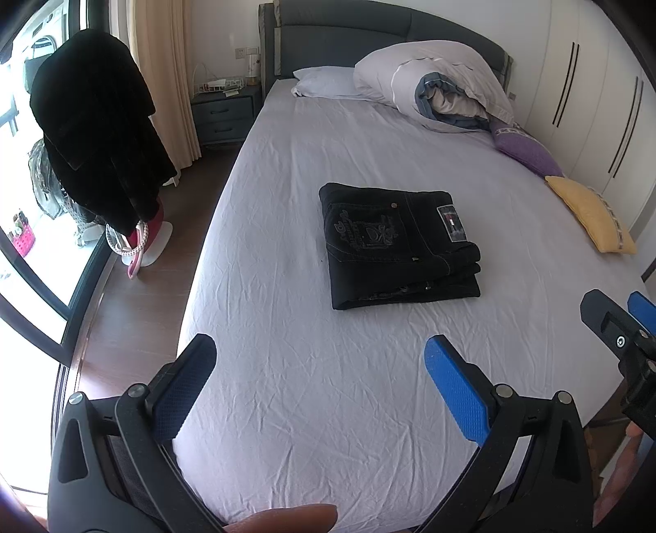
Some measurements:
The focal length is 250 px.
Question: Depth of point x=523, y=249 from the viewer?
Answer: around 42.2 centimetres

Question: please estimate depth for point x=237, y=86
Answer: around 137.9 centimetres

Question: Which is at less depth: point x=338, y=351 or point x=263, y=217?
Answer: point x=338, y=351

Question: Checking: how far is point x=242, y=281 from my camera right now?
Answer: around 33.9 centimetres

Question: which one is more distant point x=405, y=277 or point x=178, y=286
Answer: point x=178, y=286

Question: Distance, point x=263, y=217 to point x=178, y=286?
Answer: around 85.8 centimetres

